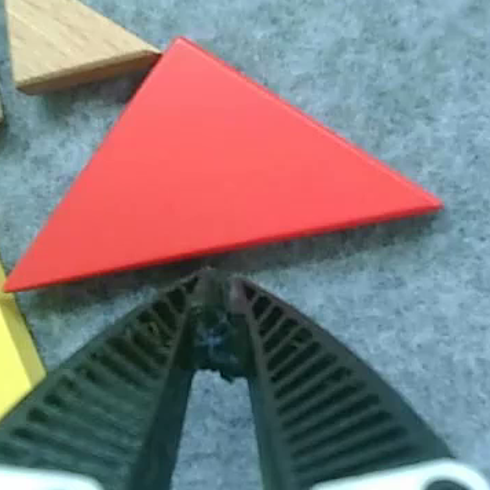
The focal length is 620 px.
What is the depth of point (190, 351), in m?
0.11
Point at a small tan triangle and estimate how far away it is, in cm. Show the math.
Position in the image: (64, 43)
Opposite edges: (27, 91), (81, 3)
Span in the image = sqrt((81 - 27)^2 + (91 - 3)^2) = 103 px
Real span ≈ 2.3 cm
Distance = focal length * real span / span in the image = 620 * 2.3 / 103 = 13.8 cm
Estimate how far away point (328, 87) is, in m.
0.14
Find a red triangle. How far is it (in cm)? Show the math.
Position in the image: (208, 167)
Opposite edges: (183, 39), (224, 250)
Span in the image = sqrt((224 - 183)^2 + (250 - 39)^2) = 215 px
Real span ≈ 4.7 cm
Distance = focal length * real span / span in the image = 620 * 4.7 / 215 = 13.6 cm
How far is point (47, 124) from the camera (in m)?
0.15
